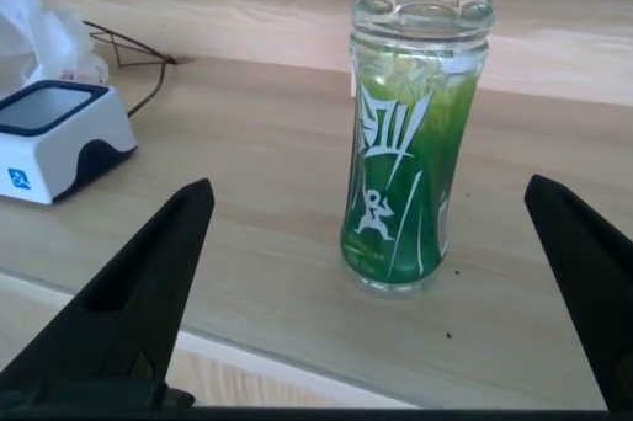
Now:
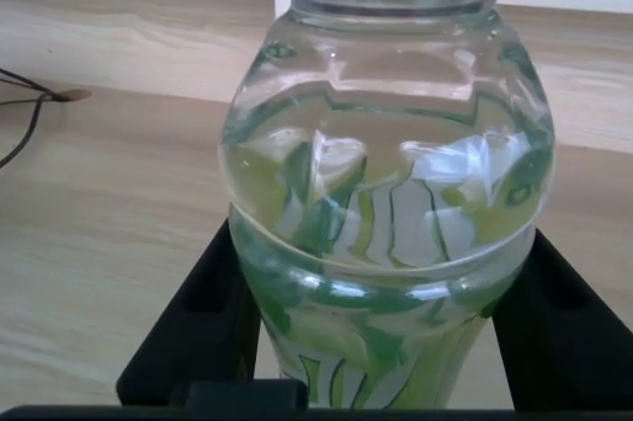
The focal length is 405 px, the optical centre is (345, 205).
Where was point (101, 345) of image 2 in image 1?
[243, 193]
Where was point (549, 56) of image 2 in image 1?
[573, 23]
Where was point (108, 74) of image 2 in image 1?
[210, 44]
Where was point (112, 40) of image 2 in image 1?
[217, 16]
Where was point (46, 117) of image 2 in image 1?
[168, 73]
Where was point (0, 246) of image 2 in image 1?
[161, 144]
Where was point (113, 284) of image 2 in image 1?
[243, 165]
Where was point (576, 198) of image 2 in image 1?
[589, 133]
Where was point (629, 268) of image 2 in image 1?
[623, 174]
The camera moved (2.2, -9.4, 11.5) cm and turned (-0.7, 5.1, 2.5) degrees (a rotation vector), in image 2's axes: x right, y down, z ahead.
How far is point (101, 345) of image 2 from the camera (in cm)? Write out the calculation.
Match in image 1: (243, 193)
Lens distortion: small
Corrected for the turn = (243, 193) rotated by (0.7, -5.1, -2.5) degrees = (203, 193)
Disparity in y = 193 - 345 = -152 px
Pixels from centre = 193 - 205 = -12 px
Depth = (focal length * move down - pixels from centre * move ahead) / disparity = (405 * (-9.4) - (-12) * 11.5) / (-152) = (-3807 - (-138)) / (-152) = -3669 / (-152) = 24.1 cm
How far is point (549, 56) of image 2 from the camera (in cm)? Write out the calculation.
Match in image 1: (573, 23)
Lens distortion: small
Corrected for the turn = (573, 23) rotated by (0.7, -5.1, -2.5) degrees = (521, 16)
Disparity in y = 16 - 56 = -40 px
Pixels from centre = 16 - 205 = -189 px
Depth = (focal length * move down - pixels from centre * move ahead) / disparity = (405 * (-9.4) - (-189) * 11.5) / (-40) = (-3807 - (-2173.5)) / (-40) = -1633.5 / (-40) = 40.8 cm
